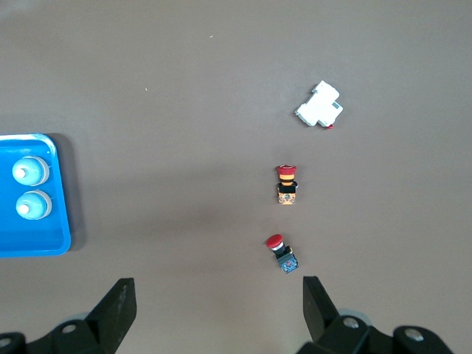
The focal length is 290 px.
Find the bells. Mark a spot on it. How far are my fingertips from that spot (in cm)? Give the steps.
Where the fingertips would meet: at (218, 282), depth ≈ 16.4 cm
Bells: at (29, 172), depth ≈ 57.9 cm
Forward = object depth - fingertip depth = 57.9 - 16.4 = 41.5 cm
Right of the fingertips ≈ -41.5 cm
Down from the fingertips ≈ -7.2 cm
Straight-line distance = √(forward² + right² + down²) = √(41.5² + (-41.5)² + (-7.2)²) = 59.1 cm
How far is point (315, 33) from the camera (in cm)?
54.6
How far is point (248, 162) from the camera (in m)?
0.594
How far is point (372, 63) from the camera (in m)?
0.550
